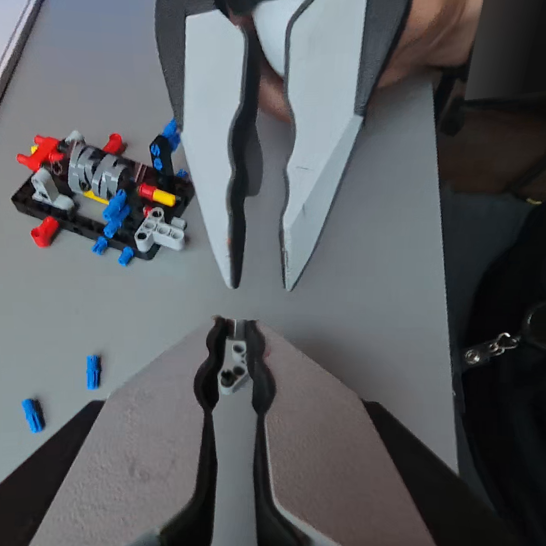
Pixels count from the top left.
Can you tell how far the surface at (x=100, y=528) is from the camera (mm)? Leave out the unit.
58

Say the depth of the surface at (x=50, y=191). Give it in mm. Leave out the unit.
232

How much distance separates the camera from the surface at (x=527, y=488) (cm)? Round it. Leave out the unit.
23

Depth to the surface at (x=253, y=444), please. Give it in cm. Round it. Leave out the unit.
17

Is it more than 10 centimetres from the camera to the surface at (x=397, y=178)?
yes

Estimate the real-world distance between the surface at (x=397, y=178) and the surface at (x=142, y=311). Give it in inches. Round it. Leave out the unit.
7

